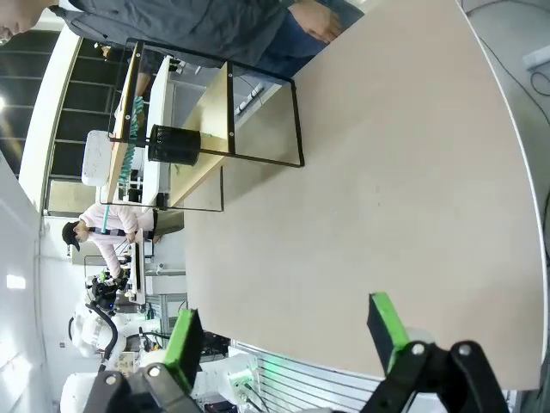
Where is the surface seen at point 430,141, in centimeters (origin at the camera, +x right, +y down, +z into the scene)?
(20.6, -9.5, 36.9)

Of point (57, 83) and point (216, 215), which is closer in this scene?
point (216, 215)

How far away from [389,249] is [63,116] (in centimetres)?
659.4

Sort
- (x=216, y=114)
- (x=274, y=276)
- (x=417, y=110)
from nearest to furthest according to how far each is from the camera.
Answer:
(x=417, y=110) < (x=216, y=114) < (x=274, y=276)

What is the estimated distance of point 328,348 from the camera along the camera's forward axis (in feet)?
1.679

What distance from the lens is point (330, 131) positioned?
539 mm

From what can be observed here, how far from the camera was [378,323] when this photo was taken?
0.395ft

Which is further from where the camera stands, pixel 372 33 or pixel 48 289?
pixel 48 289

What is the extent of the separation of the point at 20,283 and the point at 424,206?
5226mm

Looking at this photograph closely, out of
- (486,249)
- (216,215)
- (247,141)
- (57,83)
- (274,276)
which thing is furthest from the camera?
(57,83)

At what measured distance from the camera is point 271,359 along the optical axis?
3.021ft

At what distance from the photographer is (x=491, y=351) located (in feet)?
0.899

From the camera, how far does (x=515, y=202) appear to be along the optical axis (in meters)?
0.270

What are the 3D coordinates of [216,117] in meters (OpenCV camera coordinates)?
(-0.115, -0.184, 0.572)

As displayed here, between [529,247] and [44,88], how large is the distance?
6.950 metres

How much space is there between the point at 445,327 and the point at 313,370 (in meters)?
0.506

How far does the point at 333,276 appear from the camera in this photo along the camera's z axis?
20.29 inches

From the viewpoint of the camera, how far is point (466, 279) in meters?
0.318

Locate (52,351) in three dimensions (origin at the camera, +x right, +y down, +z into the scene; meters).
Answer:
(-4.391, 2.728, 4.530)

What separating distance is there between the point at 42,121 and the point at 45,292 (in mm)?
3262

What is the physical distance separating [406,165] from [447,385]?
1.192 ft

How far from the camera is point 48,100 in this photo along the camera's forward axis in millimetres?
4600

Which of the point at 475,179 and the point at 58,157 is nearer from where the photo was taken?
the point at 475,179
